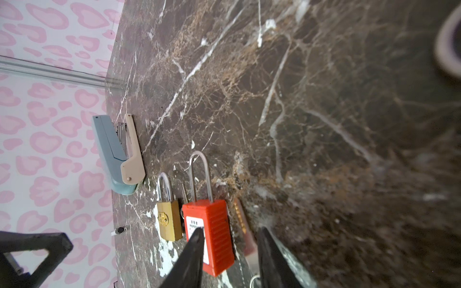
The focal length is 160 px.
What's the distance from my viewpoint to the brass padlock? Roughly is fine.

approx. 18 cm

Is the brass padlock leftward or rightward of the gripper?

left

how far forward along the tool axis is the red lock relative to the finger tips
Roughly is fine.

approx. 2 cm

